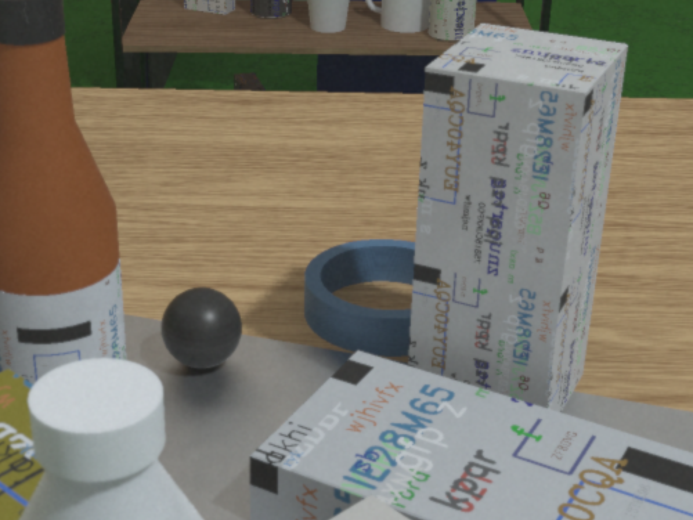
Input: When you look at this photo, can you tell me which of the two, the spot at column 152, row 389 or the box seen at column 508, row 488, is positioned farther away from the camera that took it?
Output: The box seen at column 508, row 488.
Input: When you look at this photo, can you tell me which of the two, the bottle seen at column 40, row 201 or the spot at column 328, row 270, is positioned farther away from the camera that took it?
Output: The spot at column 328, row 270.
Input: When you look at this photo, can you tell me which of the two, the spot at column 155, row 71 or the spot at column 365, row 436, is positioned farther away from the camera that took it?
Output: The spot at column 155, row 71.
